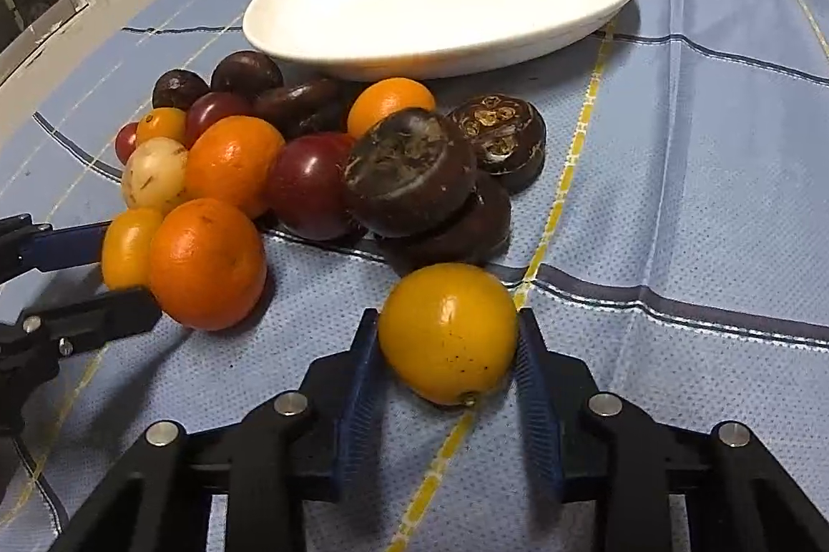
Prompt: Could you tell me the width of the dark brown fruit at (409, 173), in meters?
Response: About 0.039 meters.

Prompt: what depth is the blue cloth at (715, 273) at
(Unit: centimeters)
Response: About 12.9 centimeters.

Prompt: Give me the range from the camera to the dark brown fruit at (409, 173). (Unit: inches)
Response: About 4.8 inches.

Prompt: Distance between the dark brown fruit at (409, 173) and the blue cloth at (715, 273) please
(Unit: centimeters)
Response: About 10.7 centimeters.

